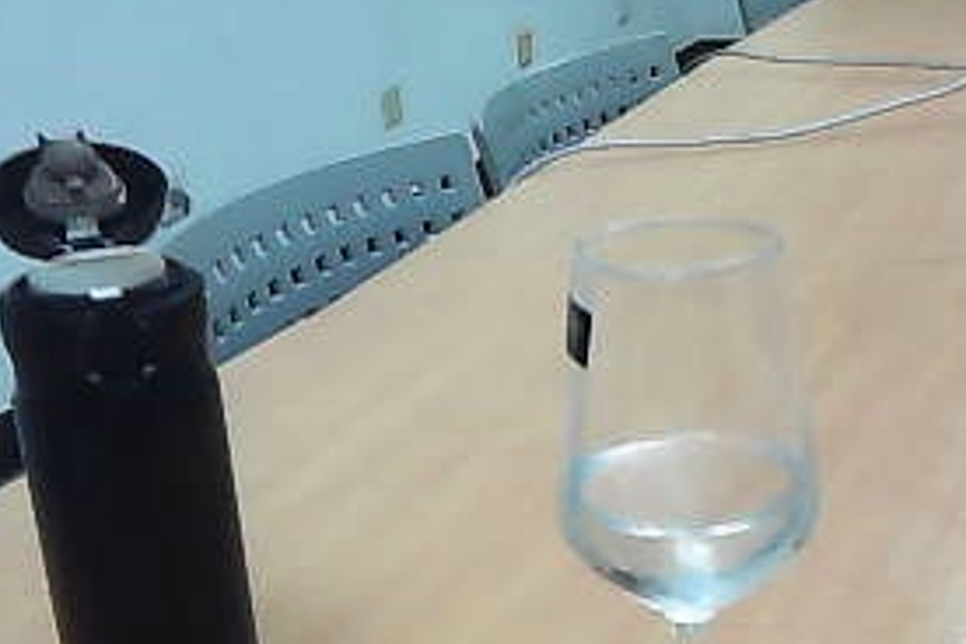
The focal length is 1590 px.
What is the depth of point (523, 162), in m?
1.643
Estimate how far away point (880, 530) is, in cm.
78.1
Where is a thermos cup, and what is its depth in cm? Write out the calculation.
Position in the image: (141, 572)
Endpoints: (33, 516), (233, 483)
Size in pixels = √((233 - 33)² + (516 - 483)²) = 203 px
Actual size ≈ 6.4 cm
Distance from the camera = focal length × actual size / size in pixels = 1590 × 6.4 / 203 = 50.1 cm
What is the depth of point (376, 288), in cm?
120.4
